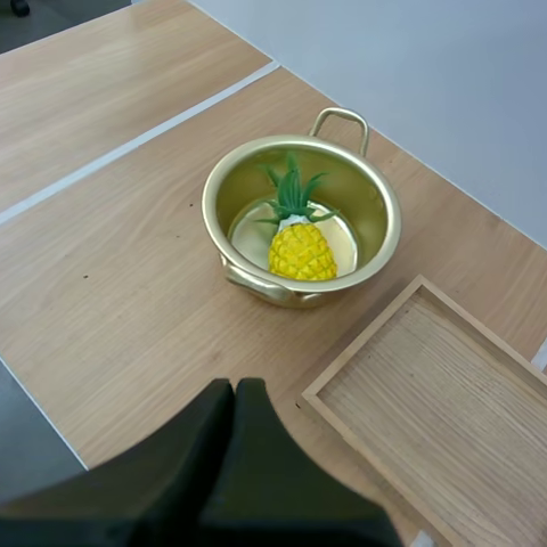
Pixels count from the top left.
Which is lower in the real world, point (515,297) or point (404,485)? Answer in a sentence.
Point (515,297) is lower.
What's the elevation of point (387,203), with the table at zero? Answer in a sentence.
It's 70 mm up.
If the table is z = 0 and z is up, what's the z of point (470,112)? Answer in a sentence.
It's 84 mm up.
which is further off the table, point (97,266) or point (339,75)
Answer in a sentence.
It's point (339,75).
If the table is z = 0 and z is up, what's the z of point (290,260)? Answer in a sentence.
Its height is 54 mm.
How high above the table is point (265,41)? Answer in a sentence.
Its height is 17 mm.
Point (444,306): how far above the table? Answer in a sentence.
It's 19 mm up.
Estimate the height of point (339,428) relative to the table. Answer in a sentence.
Its height is 23 mm.
